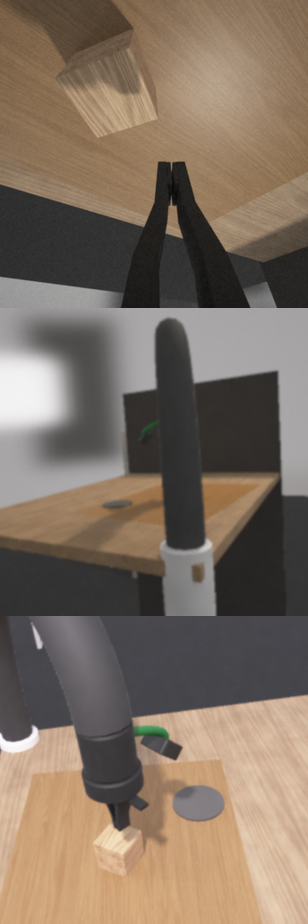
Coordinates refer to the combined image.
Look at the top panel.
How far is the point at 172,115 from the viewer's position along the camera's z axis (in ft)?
0.735

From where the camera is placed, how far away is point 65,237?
2453 millimetres

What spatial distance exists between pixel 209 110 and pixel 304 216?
1.094 feet

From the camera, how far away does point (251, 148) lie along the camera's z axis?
0.857 ft

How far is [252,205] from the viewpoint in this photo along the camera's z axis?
355 millimetres

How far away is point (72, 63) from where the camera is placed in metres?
0.152

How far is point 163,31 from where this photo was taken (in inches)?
6.61

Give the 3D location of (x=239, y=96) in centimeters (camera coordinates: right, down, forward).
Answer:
(9.0, -6.1, 21.0)

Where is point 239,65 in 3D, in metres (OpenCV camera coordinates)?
(0.081, -0.083, 0.189)

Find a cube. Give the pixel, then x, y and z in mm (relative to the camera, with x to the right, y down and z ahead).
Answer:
[111,84], at (-30, -49, 141)

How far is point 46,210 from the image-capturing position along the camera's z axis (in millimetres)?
2037

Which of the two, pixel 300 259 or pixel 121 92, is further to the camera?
pixel 300 259

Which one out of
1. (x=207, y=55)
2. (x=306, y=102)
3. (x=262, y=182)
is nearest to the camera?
(x=207, y=55)

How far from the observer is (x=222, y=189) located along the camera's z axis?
1.050 feet

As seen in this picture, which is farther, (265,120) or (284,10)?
(265,120)

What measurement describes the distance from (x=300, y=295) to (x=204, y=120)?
1.689 ft

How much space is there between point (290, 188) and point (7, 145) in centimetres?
41.6

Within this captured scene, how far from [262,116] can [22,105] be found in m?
0.263
